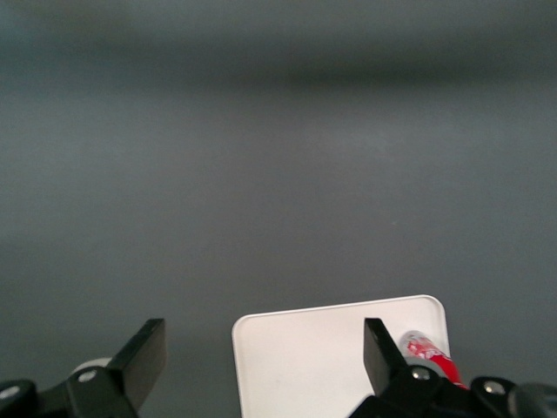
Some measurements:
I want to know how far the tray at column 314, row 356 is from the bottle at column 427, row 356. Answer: 19.1 centimetres
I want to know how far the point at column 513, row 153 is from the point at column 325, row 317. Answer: 45.5 centimetres
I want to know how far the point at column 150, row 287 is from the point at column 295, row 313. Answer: 26.9 centimetres
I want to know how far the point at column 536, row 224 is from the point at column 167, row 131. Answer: 69.4 centimetres
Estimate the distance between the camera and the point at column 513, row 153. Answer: 60.6 centimetres
